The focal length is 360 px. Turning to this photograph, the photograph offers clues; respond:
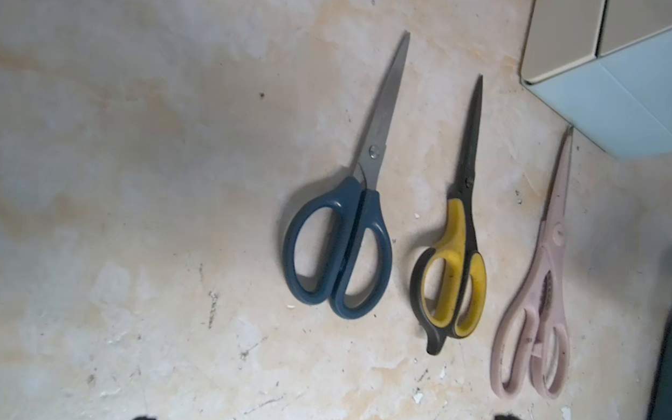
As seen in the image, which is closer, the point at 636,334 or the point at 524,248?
the point at 524,248

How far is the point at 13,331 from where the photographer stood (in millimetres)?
139

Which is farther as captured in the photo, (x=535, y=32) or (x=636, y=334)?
(x=636, y=334)

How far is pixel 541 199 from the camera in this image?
0.286 metres

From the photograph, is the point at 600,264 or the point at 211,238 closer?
the point at 211,238

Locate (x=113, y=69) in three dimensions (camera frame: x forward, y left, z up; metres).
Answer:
(0.161, 0.097, 0.057)

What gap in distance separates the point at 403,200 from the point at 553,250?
140 millimetres

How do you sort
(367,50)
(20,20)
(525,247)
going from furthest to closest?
(525,247) > (367,50) > (20,20)

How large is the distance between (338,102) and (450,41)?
9.9cm

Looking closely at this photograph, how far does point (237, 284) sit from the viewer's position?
0.179 metres

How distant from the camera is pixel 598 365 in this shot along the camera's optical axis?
0.311 m

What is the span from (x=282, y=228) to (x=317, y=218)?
21mm

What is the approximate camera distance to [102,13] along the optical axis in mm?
161

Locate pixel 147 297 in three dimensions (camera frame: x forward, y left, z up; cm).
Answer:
(16.1, 8.5, -3.7)

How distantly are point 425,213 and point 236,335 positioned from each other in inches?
5.26

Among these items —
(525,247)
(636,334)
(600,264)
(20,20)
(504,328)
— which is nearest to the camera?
(20,20)

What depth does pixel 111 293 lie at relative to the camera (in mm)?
155

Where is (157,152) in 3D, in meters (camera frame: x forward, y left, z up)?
(0.167, 0.081, 0.024)

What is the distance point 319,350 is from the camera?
0.642 feet

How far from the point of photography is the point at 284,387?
18.5cm

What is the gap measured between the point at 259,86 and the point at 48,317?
134 millimetres

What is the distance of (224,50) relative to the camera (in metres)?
0.184

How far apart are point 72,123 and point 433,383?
0.235 m
